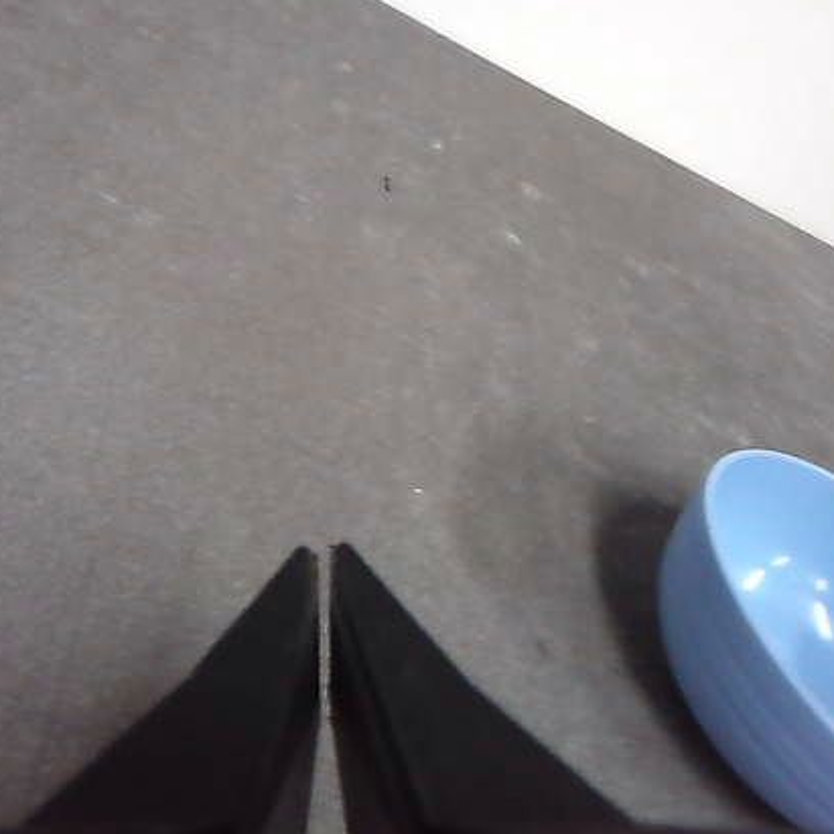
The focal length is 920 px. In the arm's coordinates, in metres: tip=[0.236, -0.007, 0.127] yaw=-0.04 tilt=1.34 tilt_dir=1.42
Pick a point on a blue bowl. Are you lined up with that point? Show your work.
Blue bowl: at (812, 640)
Spot straight below the gripper: below the image
Gap right in the image ≈ 0.233 m
Gap up in the image ≈ 0.127 m
Image right, in the arm's axes = (cos(yaw), sin(yaw)) = (cos(-0.04), sin(-0.04)) = (0.999, -0.040)
Image up, in the arm's axes = (-sin(yaw), cos(yaw)) = (0.040, 0.999)
Move = gap right × image right + gap up × image up = 0.233 × (0.999, -0.040) + 0.127 × (0.040, 0.999) = (0.238, 0.118) m
Goal = tip + move = (0.236, -0.007) + (0.238, 0.118) = (0.474, 0.111) m
Length of the move = √(0.238² + 0.118²) = 0.266 m
Lined up (within 0.02 m)? 0.266 ≥ 0.02, so no
